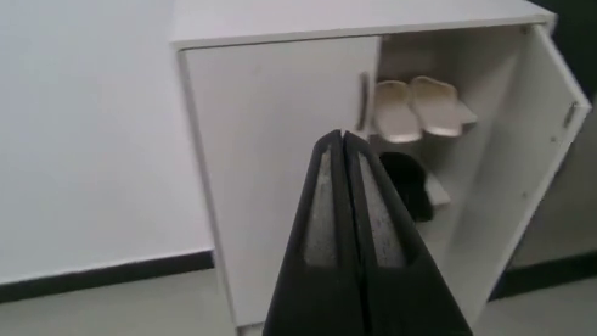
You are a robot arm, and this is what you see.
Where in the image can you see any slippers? <421, 108>
